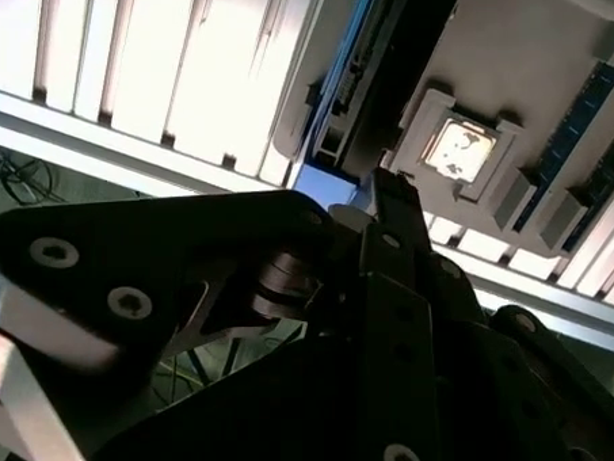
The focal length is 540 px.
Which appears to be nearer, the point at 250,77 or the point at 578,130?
the point at 578,130

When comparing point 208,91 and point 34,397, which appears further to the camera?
point 208,91

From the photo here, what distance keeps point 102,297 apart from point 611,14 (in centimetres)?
16.6

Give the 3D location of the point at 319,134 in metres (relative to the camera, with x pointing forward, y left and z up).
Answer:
(0.175, -0.004, 0.031)

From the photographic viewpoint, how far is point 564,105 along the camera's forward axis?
12.09 inches

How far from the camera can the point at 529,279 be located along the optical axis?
0.372 m

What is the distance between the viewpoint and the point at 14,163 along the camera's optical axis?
1284mm

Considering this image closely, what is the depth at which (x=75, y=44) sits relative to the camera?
1.054ft

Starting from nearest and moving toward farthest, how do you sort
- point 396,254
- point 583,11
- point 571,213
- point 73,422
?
point 73,422
point 396,254
point 583,11
point 571,213

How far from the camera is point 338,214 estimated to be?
140mm

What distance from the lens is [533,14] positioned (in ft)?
0.940

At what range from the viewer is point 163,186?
35.8 cm

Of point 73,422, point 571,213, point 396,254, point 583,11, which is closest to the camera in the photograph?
point 73,422

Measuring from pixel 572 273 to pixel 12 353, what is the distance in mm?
372

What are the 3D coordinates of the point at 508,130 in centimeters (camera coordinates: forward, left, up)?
(30.6, -11.8, 5.8)

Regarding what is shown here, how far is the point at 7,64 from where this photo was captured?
0.329m

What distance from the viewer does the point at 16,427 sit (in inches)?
3.08

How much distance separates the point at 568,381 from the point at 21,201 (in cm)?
143.4

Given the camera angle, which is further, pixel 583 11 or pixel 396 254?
pixel 583 11

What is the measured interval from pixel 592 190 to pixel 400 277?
10.28 inches

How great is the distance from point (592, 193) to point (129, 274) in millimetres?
312

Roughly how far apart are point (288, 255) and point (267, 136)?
24.0cm

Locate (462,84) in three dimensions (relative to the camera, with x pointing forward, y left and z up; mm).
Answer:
(306, -90, 84)
